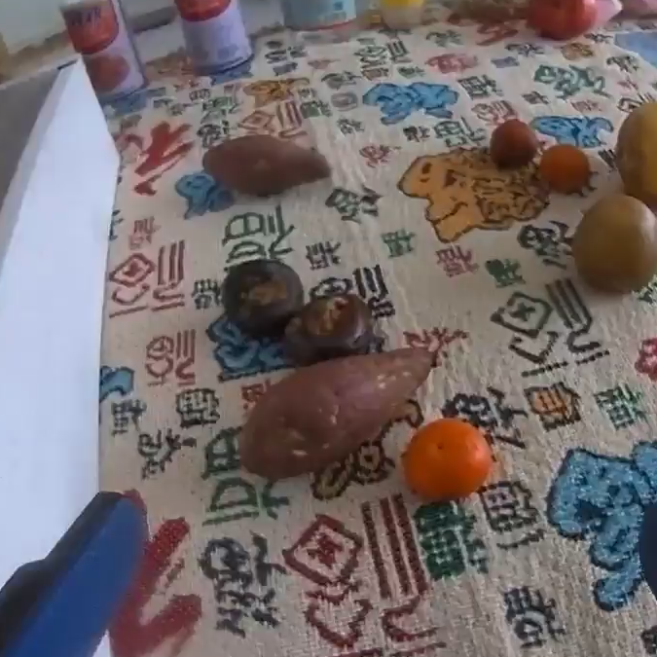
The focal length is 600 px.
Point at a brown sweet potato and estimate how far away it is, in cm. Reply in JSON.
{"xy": [327, 410], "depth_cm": 22.9}
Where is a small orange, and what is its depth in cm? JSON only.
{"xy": [446, 462], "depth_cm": 22.3}
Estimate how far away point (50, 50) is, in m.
2.169
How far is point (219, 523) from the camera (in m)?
0.237
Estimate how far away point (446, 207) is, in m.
0.355
